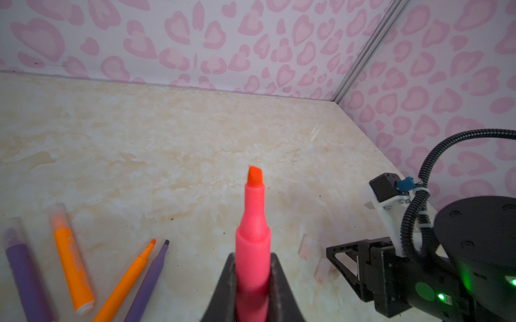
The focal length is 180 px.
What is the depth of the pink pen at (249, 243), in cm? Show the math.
Physical size ≈ 1.4 cm
Opposite edges: (235, 243), (270, 244)
Size in pixels = √((270 - 235)² + (244 - 243)²) = 35 px
Distance = focal length · physical size / size in pixels = 180 · 1.4 / 35 = 7.2 cm
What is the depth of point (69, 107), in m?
0.35
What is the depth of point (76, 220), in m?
0.24
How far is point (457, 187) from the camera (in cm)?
50.3
